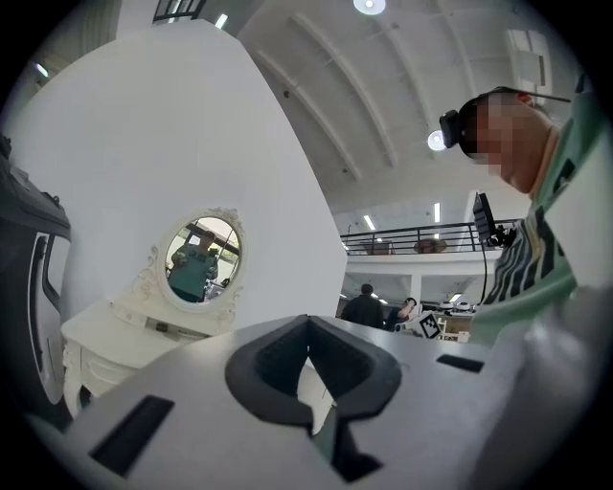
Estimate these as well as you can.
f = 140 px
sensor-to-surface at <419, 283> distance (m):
2.82
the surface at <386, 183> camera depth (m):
5.05
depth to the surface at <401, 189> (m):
4.71
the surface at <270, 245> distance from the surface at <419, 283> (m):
3.47
